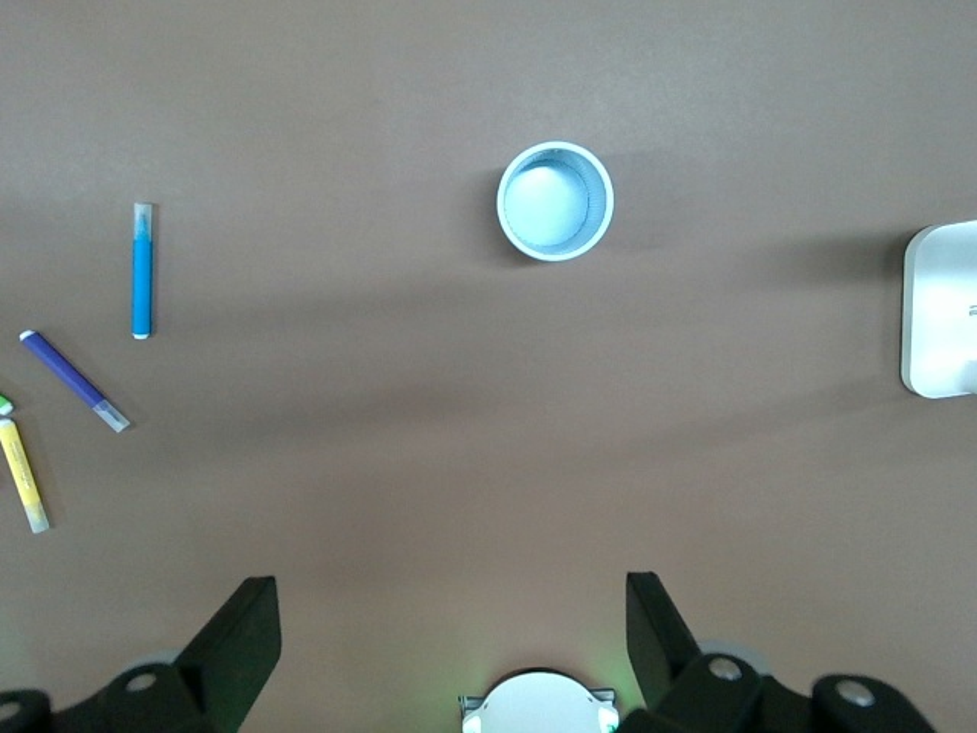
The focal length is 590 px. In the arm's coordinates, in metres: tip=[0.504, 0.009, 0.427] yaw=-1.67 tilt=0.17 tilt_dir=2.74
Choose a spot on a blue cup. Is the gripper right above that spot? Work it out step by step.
Blue cup: pixel (553, 202)
Going straight down, the gripper lands at: (498, 310)
Error right in the image ≈ 0.052 m
Error up in the image ≈ 0.101 m
Image right, in the arm's axes = (cos(yaw), sin(yaw)) = (cos(-1.67), sin(-1.67)) = (-0.099, -0.995)
Image up, in the arm's axes = (-sin(yaw), cos(yaw)) = (0.995, -0.099)
Move = error right * image right + error up * image up = 0.052 * (-0.099, -0.995) + 0.101 * (0.995, -0.099) = (0.095, -0.062) m
New position = tip + move = (0.504, 0.009) + (0.095, -0.062) = (0.599, -0.053) m
Length of the move = sqrt(0.095^2 + (-0.062)^2) = 0.113 m
Lined up (within 0.02 m)? 0.113 >= 0.02, so no
